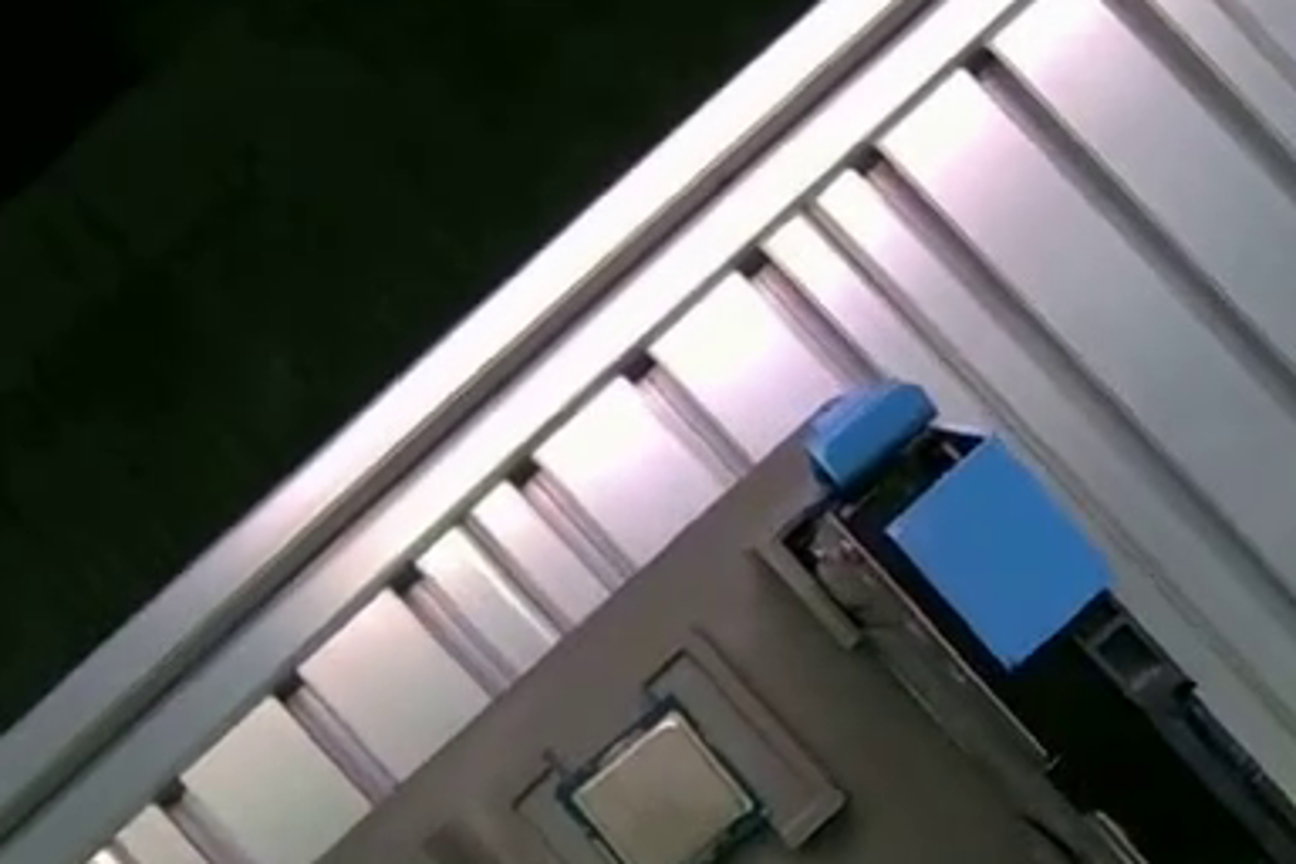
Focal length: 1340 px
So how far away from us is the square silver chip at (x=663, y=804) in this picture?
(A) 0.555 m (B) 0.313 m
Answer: B
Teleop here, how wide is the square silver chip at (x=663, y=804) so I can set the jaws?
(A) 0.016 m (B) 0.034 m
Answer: B
